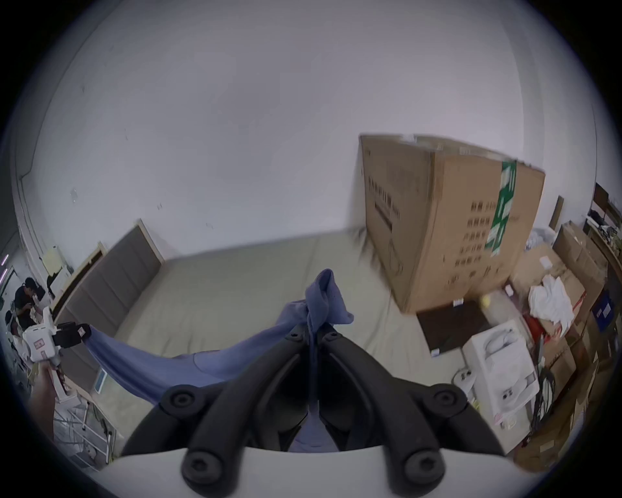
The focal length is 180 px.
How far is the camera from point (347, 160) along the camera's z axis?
0.824 m

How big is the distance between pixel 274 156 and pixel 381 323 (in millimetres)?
842

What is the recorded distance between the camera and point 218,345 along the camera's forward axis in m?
0.543

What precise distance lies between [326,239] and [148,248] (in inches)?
50.44

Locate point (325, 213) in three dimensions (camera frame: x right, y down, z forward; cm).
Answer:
(8.2, -19.4, 99.1)

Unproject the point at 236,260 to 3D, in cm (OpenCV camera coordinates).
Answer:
(-40.7, 6.2, 95.6)

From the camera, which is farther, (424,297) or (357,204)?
(357,204)

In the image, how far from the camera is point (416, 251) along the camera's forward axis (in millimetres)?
423

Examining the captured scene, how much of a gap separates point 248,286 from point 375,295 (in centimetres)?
53.1

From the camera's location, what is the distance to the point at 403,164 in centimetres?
40.9

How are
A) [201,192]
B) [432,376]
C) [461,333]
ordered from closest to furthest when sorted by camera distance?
[432,376] < [461,333] < [201,192]

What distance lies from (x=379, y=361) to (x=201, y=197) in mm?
1133

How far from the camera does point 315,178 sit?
879 millimetres

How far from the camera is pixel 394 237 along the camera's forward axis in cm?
57.6

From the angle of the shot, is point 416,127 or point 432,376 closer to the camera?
point 432,376

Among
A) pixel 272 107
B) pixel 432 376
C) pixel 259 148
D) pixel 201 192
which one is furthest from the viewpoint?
pixel 201 192

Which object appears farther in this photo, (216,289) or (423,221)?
(216,289)

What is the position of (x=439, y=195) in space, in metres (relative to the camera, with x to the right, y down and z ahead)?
(0.263, -0.111, 0.308)

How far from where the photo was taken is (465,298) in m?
0.501

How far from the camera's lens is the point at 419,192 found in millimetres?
361

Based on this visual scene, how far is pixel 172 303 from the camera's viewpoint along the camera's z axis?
2.432ft

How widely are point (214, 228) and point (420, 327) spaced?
1.147 m

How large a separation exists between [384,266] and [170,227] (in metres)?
1.311
